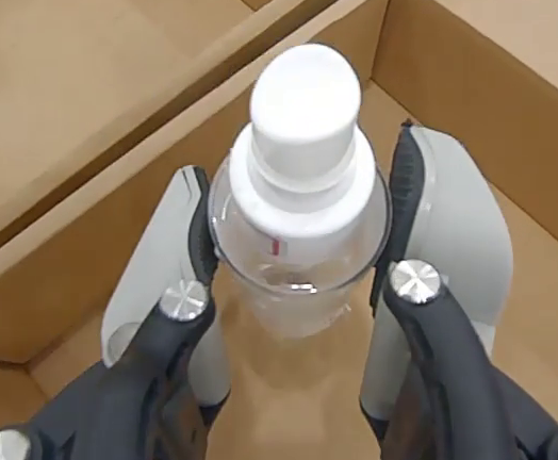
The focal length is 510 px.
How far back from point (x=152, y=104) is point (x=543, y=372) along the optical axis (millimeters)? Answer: 30
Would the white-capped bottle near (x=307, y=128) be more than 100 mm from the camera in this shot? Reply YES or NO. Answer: NO
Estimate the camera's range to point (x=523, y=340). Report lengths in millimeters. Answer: 212
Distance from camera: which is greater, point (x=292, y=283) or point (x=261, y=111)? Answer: point (x=292, y=283)
